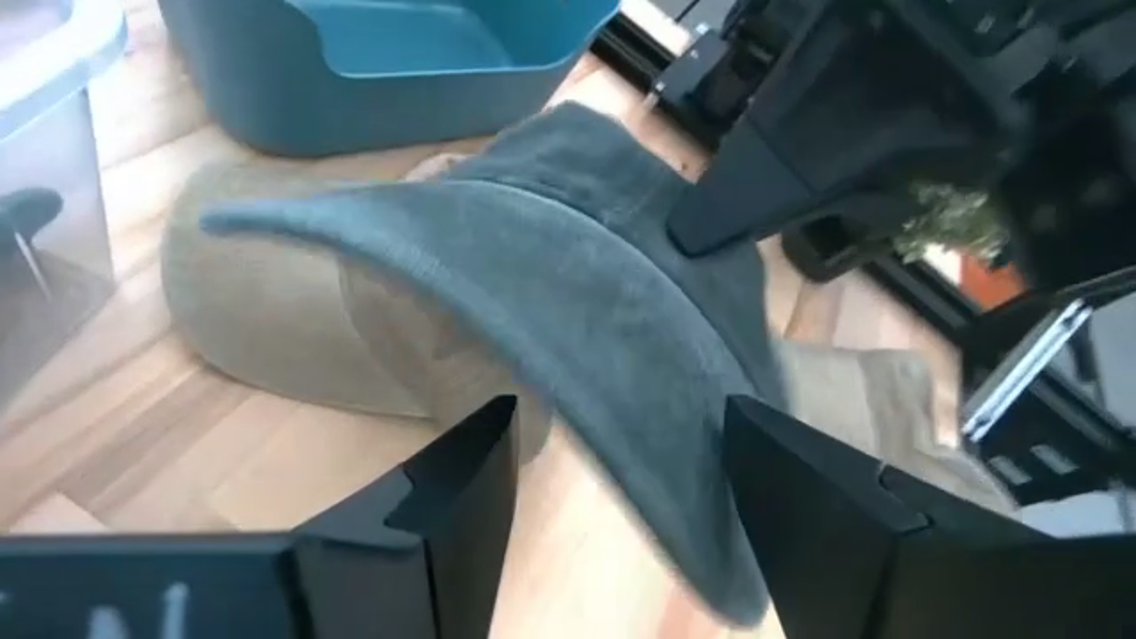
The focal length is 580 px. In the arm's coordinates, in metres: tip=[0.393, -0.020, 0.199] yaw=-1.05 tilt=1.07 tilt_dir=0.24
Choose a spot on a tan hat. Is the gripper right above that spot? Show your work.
Tan hat: pixel (267, 299)
Going straight down, the gripper lands at: (390, 616)
Gap right in the picture ≈ -0.088 m
Gap up in the picture ≈ 0.121 m
Picture right, in the arm's axes = (cos(yaw), sin(yaw)) = (cos(-1.05), sin(-1.05)) = (0.498, -0.867)
Picture up, in the arm's axes = (-sin(yaw), cos(yaw)) = (0.867, 0.498)
Move = gap right · picture right + gap up · picture up = -0.088 · (0.498, -0.867) + 0.121 · (0.867, 0.498) = (0.061, 0.137) m
Goal = tip + move = (0.393, -0.020) + (0.061, 0.137) = (0.454, 0.117) m
Length of the move = √(0.061² + 0.137²) = 0.150 m
Lined up (within 0.02 m)? 0.150 ≥ 0.02, so no
